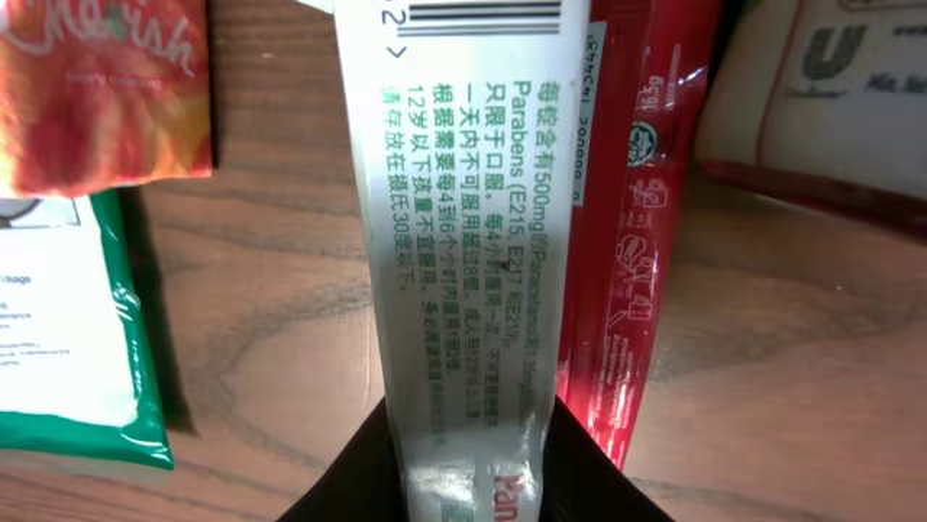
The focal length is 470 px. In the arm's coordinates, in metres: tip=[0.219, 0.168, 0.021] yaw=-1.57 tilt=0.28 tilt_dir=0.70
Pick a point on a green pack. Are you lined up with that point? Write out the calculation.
Green pack: at (78, 386)
Going straight down, the gripper lands at: (458, 431)
Offset right in the image ≈ -0.124 m
Offset up in the image ≈ -0.015 m, ignoring height (the point only appears above the landing spot because of the viewpoint)
Image right, in the arm's axes = (cos(yaw), sin(yaw)) = (cos(-1.57), sin(-1.57)) = (0.001, -1.000)
Image up, in the arm's axes = (-sin(yaw), cos(yaw)) = (1.000, 0.001)
Move = offset right × image right + offset up × image up = -0.124 × (0.001, -1.000) + (-0.015) × (1.000, 0.001) = (-0.015, 0.124) m
New position = tip + move = (0.219, 0.168) + (-0.015, 0.124) = (0.204, 0.292) m
Distance to move = √((-0.015)² + 0.124²) = 0.125 m
Lined up (within 0.02 m)? 0.125 ≥ 0.02, so no
